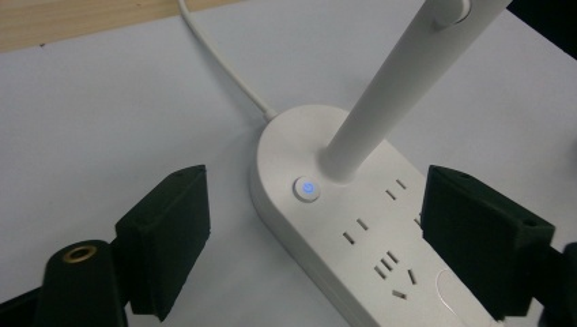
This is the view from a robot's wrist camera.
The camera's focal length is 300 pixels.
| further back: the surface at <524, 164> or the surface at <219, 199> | surface at <524, 164> |
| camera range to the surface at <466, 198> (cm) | 7.8 |
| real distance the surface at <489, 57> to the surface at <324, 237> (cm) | 35.2 |
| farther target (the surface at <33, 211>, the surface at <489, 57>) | surface at <489, 57> |
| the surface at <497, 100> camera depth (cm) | 32.4 |
